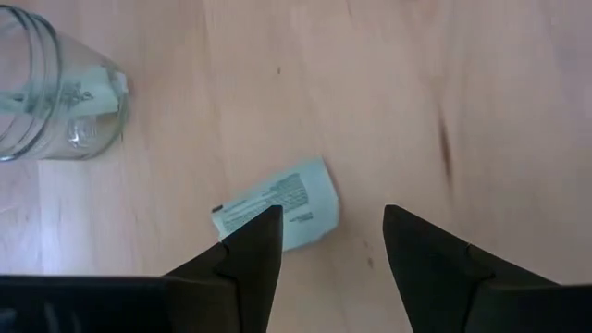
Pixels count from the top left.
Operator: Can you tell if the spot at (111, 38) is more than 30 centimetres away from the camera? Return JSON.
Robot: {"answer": false}
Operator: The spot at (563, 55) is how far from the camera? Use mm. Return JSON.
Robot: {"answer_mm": 111}
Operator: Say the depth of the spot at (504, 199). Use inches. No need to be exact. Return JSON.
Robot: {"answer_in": 4}
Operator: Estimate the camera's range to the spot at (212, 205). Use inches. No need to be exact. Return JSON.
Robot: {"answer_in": 6}
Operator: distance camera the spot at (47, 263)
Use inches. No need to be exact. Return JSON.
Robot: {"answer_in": 7}
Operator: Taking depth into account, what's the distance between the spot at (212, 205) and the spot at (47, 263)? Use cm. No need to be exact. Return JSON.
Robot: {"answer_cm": 12}
